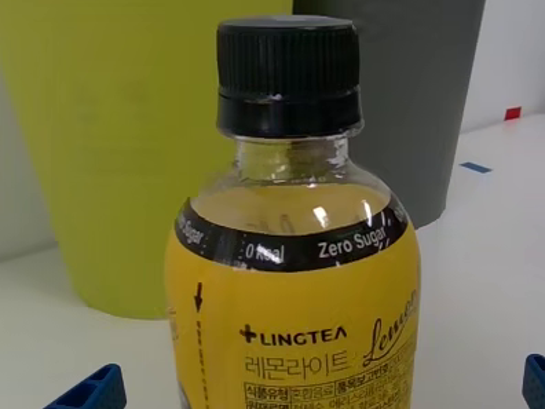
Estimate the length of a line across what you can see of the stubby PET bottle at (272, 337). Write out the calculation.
True size ≈ 5.7 cm
Opposite edges: (172, 337), (416, 337)
Apparent size = 416 - 172 = 244 px
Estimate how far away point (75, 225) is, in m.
0.35
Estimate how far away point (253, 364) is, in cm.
11.1
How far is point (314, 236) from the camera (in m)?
0.11
